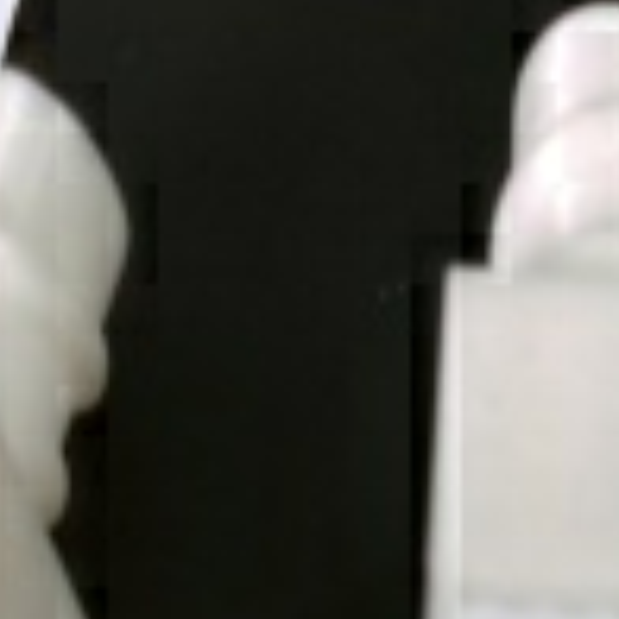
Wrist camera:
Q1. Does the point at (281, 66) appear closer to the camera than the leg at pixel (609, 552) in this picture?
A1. no

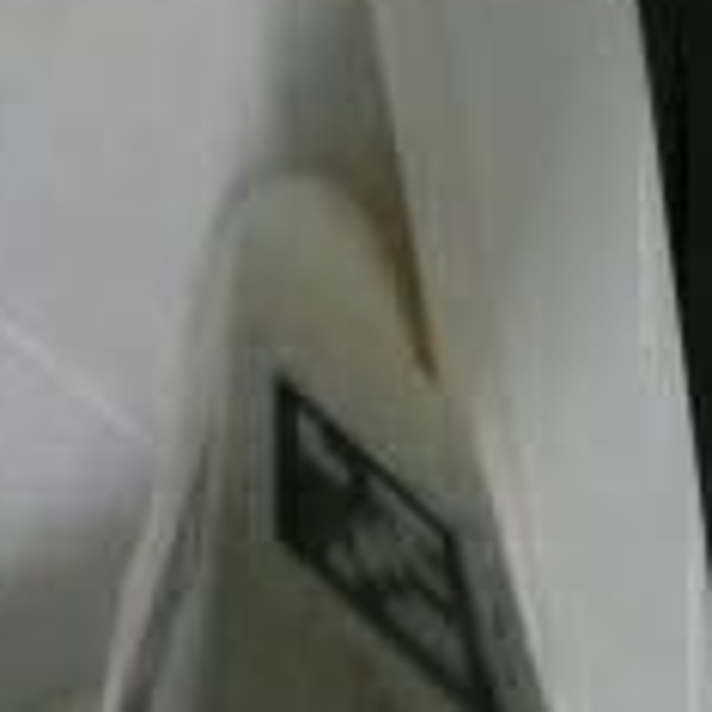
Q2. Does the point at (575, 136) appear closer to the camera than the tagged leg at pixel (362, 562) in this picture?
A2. no

